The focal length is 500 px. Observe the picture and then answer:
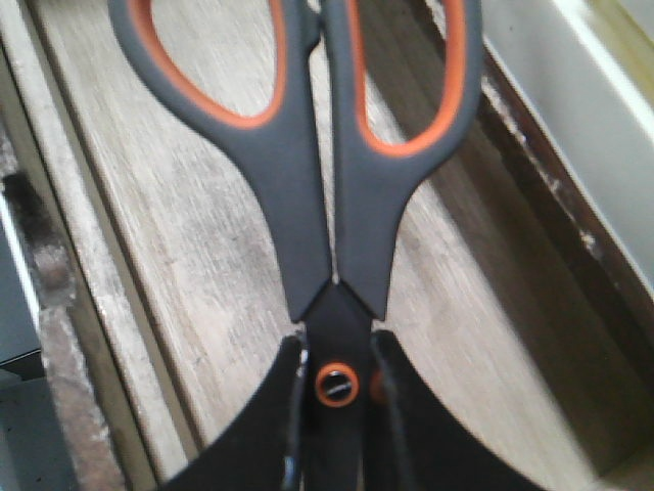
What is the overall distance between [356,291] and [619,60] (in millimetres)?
90

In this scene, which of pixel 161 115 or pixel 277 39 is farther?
pixel 161 115

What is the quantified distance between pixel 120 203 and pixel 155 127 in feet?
0.128

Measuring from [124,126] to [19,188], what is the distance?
3.48 inches

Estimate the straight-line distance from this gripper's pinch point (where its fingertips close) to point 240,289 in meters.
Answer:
0.098

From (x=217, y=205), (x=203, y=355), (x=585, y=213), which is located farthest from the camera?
(x=217, y=205)

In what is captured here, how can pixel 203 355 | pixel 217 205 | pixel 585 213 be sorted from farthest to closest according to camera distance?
pixel 217 205, pixel 203 355, pixel 585 213

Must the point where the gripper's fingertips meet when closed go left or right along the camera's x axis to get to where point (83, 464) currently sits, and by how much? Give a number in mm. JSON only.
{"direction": "left", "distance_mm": 58}

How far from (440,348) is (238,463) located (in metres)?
0.156

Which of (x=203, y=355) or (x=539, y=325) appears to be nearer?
(x=203, y=355)

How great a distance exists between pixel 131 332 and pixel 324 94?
142 millimetres

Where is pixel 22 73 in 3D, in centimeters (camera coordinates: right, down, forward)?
(-11.2, -5.9, 18.3)

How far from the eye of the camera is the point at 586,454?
206 millimetres

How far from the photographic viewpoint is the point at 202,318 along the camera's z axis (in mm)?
201

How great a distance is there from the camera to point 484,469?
6.5 centimetres

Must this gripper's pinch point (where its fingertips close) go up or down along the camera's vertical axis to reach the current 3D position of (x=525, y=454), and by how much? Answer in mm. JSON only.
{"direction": "down", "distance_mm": 56}

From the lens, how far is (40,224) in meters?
0.150

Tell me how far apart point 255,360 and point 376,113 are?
0.130 meters

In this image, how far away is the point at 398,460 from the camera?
68 millimetres

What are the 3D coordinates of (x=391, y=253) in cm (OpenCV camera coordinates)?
(1.4, 0.4, 11.4)

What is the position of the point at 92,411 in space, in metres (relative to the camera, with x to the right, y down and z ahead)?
(-0.057, 0.042, 0.121)

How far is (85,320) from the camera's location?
140 millimetres

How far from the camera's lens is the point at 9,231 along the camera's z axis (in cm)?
14.9

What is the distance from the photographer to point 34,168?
0.514 ft

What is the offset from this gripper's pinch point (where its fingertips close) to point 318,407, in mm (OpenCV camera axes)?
(-3, 4, -13)

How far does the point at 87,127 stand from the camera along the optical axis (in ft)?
0.728
